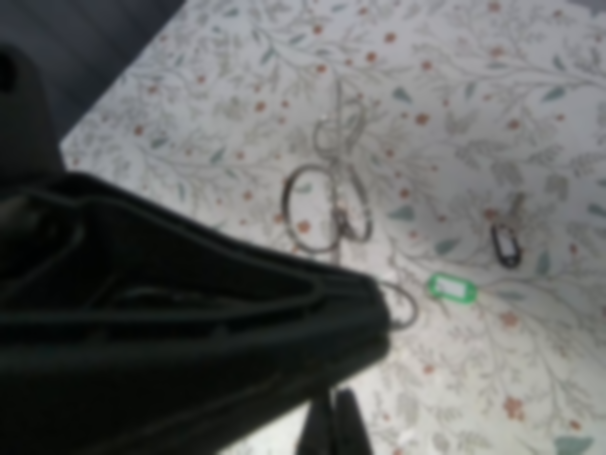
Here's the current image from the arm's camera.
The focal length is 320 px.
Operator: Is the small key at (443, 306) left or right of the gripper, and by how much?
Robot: About 0.117 m right, I think.
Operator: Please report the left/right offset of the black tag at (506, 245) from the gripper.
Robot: Should be 0.188 m right.
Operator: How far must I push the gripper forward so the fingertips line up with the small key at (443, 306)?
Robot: Approximately 0.199 m.
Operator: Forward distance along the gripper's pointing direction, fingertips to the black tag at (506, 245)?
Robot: The black tag at (506, 245) is 0.230 m ahead.
